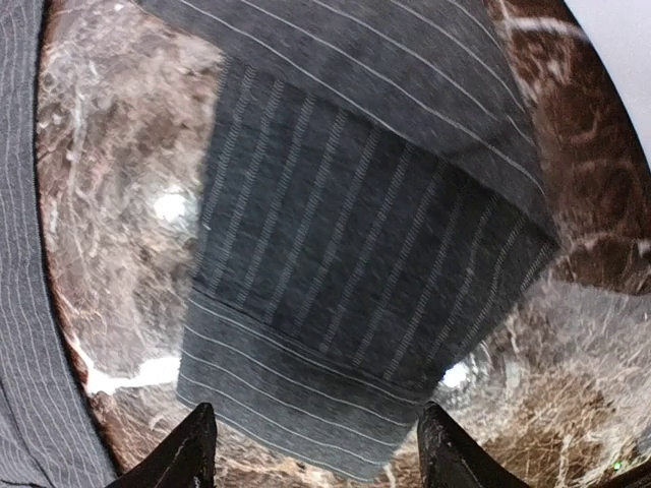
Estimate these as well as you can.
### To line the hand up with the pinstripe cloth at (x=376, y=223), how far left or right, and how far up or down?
0.019 metres right; 0.046 metres up

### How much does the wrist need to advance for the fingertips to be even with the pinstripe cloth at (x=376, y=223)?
~0.041 metres

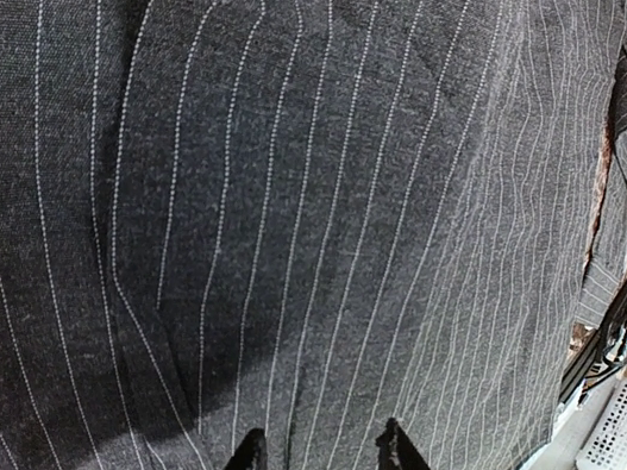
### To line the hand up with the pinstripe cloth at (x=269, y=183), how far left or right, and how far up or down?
0.014 metres left; 0.055 metres up

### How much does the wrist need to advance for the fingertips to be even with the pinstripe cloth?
~0.036 metres

